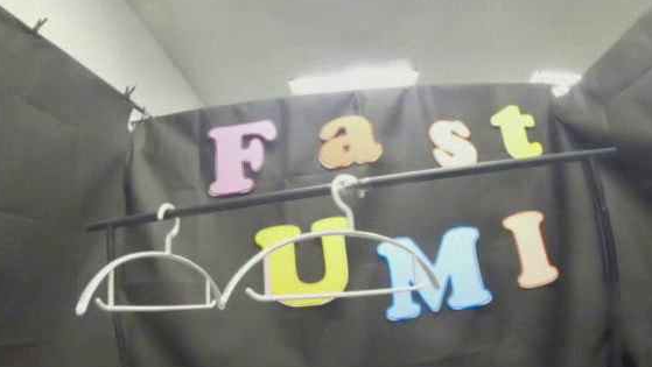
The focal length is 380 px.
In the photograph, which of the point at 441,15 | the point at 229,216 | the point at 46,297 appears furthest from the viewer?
the point at 441,15

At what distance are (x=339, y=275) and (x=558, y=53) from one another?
2861 millimetres

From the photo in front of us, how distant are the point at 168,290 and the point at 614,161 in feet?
5.432

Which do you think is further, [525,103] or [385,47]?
[385,47]

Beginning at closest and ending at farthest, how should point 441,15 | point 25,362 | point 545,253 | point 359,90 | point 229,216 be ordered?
point 25,362 < point 545,253 < point 229,216 < point 359,90 < point 441,15

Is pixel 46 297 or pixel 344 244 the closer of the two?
pixel 46 297

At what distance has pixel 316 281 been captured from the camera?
1096 millimetres

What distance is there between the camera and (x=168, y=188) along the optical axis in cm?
134.2

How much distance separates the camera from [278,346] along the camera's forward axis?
0.995 meters

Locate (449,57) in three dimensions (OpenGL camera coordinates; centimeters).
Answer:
(100.0, 118.1, -278.0)

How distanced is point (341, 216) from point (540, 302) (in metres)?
0.704

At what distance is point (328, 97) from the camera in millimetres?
1515

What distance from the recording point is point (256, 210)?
1249mm

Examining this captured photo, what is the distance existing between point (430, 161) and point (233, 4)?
206.0 cm

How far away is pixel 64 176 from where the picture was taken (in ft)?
3.285

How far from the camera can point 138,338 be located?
1.035m

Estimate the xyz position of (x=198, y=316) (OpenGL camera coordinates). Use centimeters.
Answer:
(-40.4, -47.1, -106.1)

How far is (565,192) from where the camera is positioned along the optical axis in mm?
1093

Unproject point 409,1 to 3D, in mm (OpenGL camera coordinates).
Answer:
(589, 1476, -2321)

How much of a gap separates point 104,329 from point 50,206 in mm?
468

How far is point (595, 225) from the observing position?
3.264ft

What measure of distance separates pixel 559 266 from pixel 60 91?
5.895 ft
